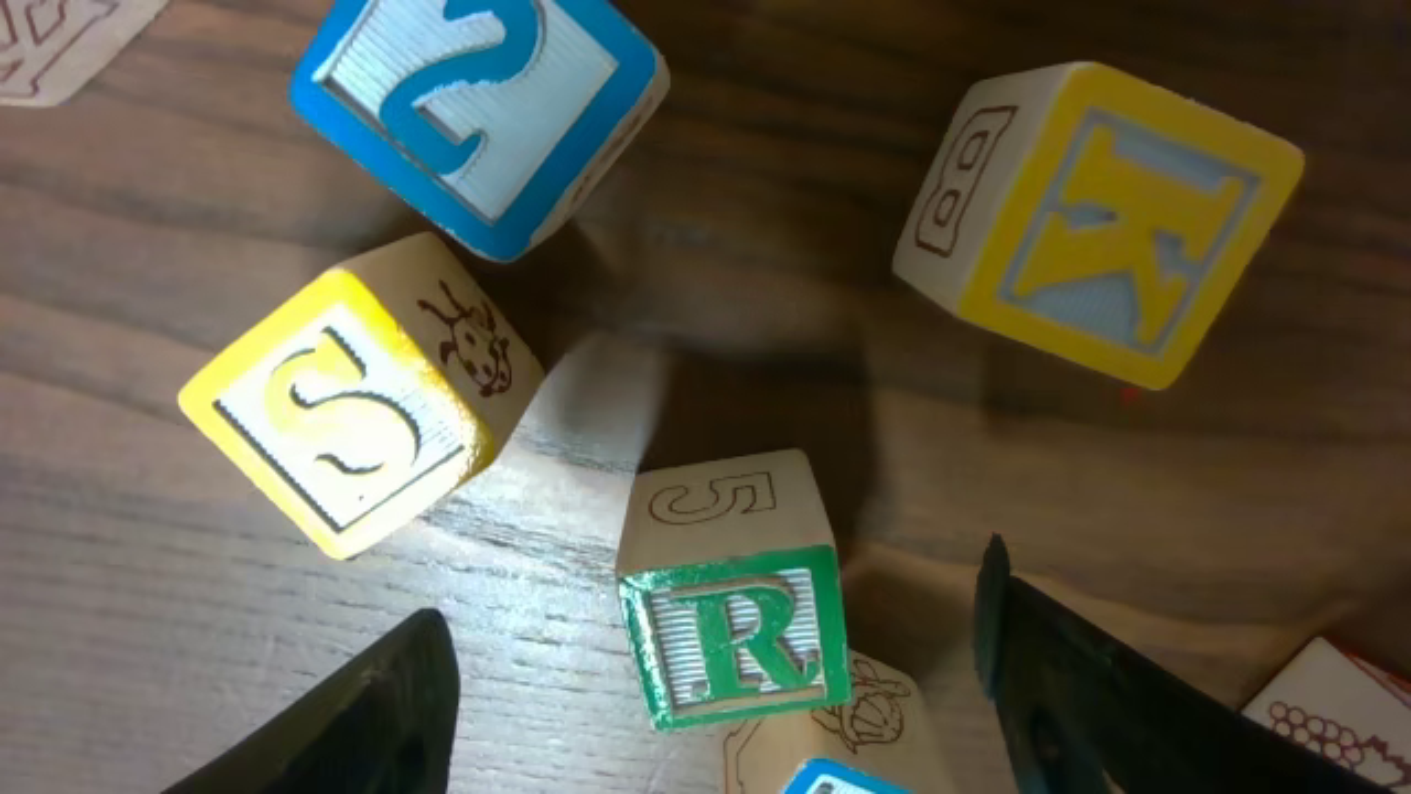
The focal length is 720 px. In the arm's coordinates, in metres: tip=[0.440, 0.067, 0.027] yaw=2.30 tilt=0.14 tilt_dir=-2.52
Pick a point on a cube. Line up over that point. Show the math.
Cube: at (1105, 190)
Where the gripper would land: (696, 643)
Error right in the picture ≈ 0.045 m
Error up in the picture ≈ 0.060 m
Picture right, in the arm's axes = (cos(yaw), sin(yaw)) = (cos(2.30), sin(2.30)) = (-0.666, 0.746)
Picture up, in the arm's axes = (-sin(yaw), cos(yaw)) = (-0.746, -0.666)
Move = error right * picture right + error up * picture up = 0.045 * (-0.666, 0.746) + 0.060 * (-0.746, -0.666) = (-0.075, -0.006) m
New position = tip + move = (0.440, 0.067) + (-0.075, -0.006) = (0.365, 0.061) m
Distance to move = sqrt((-0.075)^2 + (-0.006)^2) = 0.075 m
Lined up before the move (within 0.02 m)? 0.075 >= 0.02, so no
